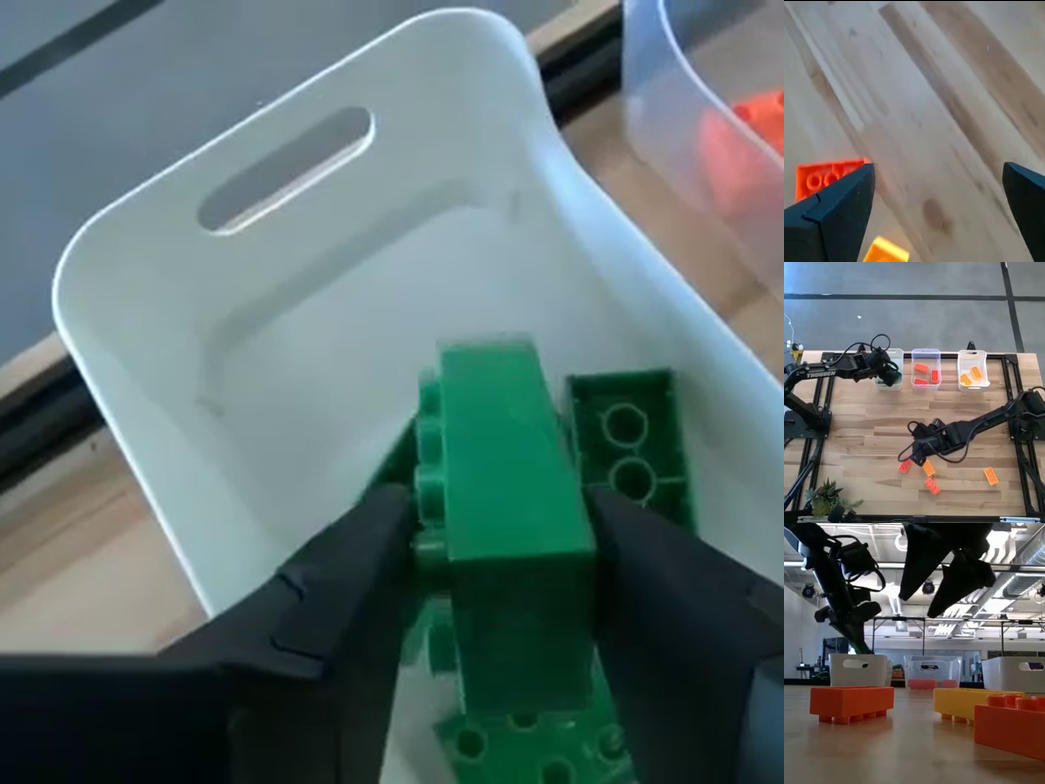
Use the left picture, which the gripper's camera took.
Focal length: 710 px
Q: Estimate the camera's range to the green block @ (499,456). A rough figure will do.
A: Close to 4 in.
